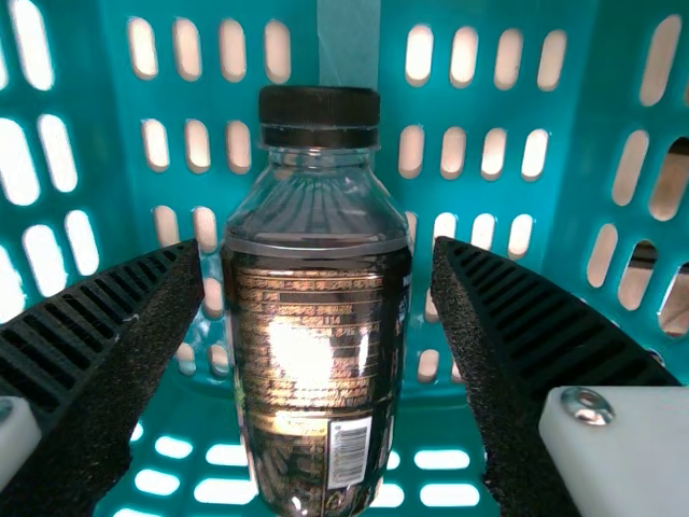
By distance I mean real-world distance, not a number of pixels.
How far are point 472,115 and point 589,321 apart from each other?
0.119m

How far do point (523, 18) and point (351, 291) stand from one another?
133 millimetres

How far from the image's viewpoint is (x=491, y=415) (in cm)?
9.0

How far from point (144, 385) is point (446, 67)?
159 mm

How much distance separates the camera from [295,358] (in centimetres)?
12.4

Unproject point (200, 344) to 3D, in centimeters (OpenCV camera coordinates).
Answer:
(-8.0, 5.1, 23.3)

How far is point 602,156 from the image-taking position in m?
0.173

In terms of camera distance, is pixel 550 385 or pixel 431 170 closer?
pixel 550 385

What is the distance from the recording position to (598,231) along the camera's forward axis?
0.178 meters

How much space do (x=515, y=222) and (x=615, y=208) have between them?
43 mm

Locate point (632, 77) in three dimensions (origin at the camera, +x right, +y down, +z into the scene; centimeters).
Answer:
(10.9, -6.6, 15.7)

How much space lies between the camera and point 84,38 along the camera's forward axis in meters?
0.165

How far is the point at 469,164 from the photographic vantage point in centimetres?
19.1

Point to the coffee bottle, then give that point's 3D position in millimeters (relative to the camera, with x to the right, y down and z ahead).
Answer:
(313, 365), at (-9, 34, 125)

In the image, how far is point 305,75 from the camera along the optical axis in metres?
0.178

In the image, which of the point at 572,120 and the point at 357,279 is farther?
the point at 572,120

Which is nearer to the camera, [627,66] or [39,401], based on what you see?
[39,401]

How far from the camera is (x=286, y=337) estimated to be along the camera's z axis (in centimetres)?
12.3
